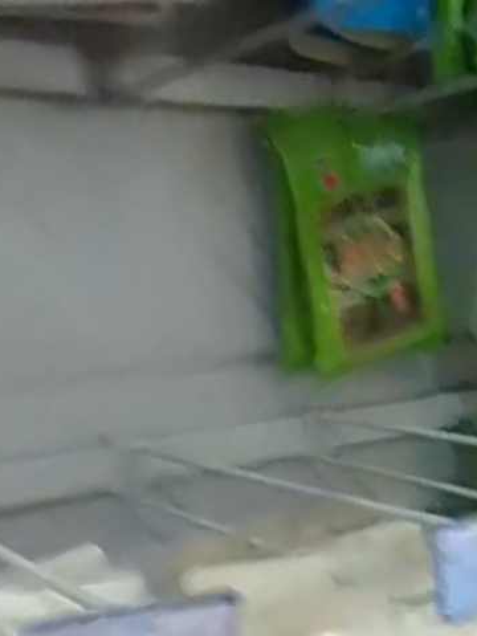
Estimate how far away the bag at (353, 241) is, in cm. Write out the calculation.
Edges: (344, 108), (365, 363)
Physical size ≈ 21.7 cm
Size in pixels = √((365 − 344)² + (363 − 108)²) = 256 px
Focal length ≈ 950 px
Depth = focal length × physical size / size in pixels = 950 × 21.7 / 256 = 80.5 cm
